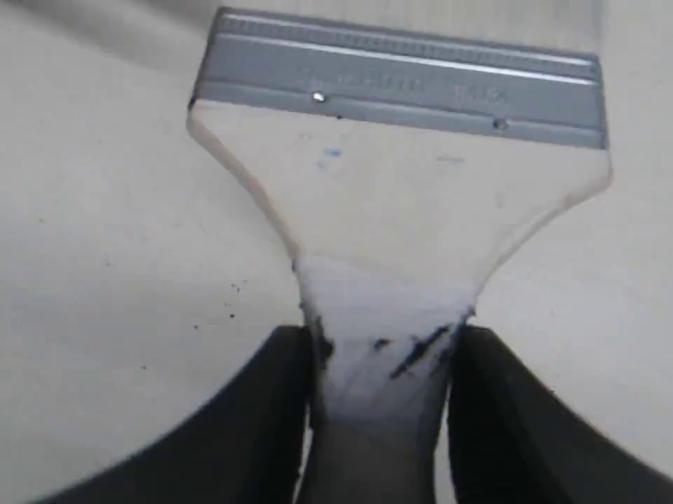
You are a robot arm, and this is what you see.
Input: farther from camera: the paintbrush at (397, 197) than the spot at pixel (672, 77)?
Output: No.
